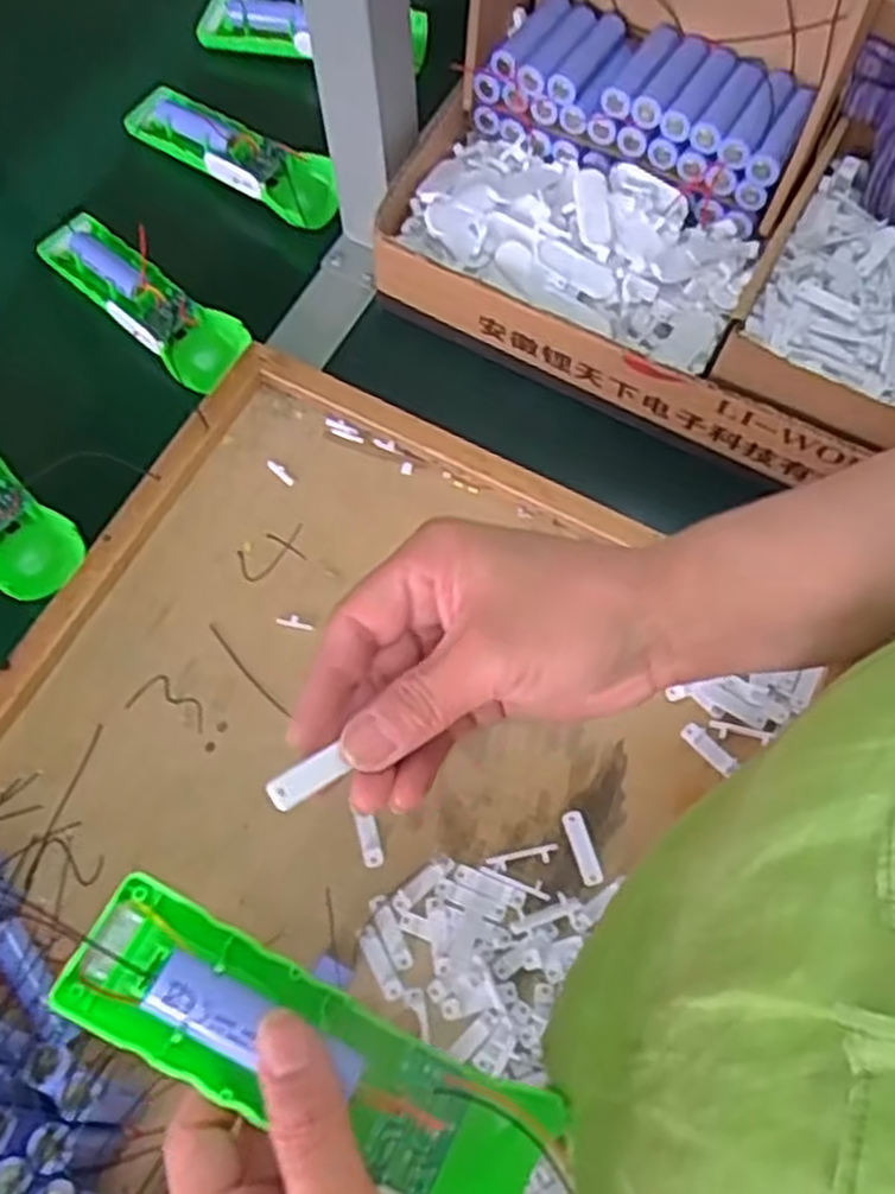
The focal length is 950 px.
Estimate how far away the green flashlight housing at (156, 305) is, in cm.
61.1
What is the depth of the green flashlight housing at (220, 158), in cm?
65.5
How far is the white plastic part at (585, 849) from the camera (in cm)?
48.4
